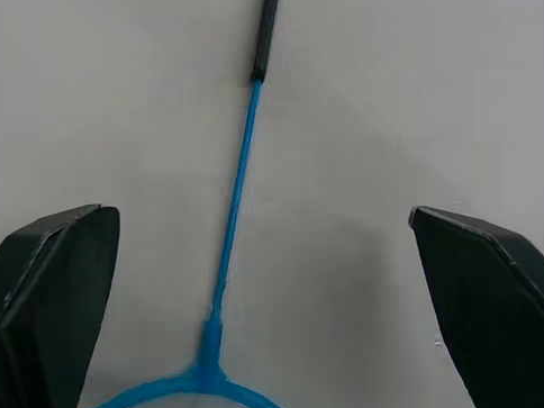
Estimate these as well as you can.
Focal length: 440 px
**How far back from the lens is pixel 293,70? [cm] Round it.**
13 centimeters

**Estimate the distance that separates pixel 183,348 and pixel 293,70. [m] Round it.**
0.08 meters

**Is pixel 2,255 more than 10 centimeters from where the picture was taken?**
no

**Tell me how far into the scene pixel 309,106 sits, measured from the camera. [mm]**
128 millimeters

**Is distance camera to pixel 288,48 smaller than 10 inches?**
yes

